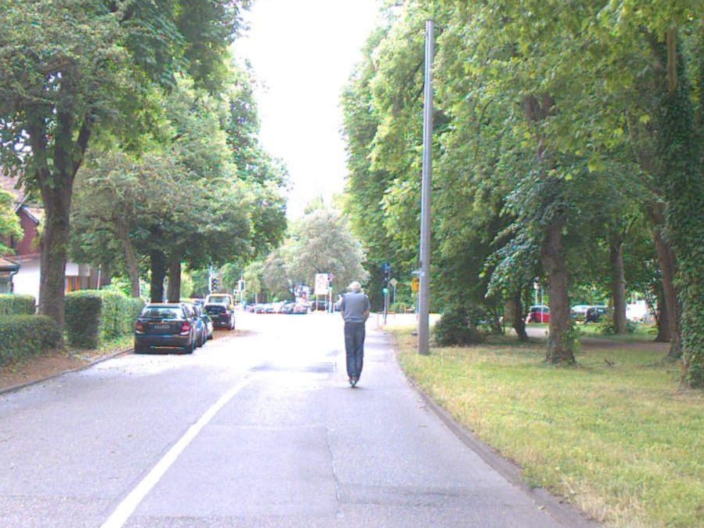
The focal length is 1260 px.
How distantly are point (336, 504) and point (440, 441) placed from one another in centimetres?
509

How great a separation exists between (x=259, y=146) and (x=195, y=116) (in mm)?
11786

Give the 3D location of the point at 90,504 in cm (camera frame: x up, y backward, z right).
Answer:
(-175, -954, -200)

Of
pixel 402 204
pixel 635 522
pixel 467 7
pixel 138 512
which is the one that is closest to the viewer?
pixel 635 522

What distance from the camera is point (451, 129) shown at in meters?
42.7

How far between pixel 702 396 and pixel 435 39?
820 inches

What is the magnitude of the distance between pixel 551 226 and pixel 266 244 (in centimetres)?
3876

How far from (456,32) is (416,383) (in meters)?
10.7

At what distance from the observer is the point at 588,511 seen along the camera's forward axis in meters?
9.13

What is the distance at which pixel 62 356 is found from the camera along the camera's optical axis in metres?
29.5

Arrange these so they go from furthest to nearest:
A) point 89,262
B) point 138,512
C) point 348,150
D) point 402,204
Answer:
1. point 89,262
2. point 348,150
3. point 402,204
4. point 138,512

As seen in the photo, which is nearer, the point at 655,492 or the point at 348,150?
the point at 655,492

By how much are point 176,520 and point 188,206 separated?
41.2 meters

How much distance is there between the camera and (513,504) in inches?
397

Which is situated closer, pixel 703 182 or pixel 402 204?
pixel 703 182

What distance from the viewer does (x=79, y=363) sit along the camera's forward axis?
97.2 ft

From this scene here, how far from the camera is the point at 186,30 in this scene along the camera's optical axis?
106 ft

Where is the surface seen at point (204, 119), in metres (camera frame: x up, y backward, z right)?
(6.63, -60.77, -7.09)

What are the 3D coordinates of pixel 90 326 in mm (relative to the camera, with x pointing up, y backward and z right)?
(-1640, -34673, -7217)

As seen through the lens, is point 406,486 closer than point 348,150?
Yes

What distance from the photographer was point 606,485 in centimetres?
1000

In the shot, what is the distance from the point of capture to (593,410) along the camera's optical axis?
57.6 feet

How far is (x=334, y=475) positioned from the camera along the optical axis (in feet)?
38.1
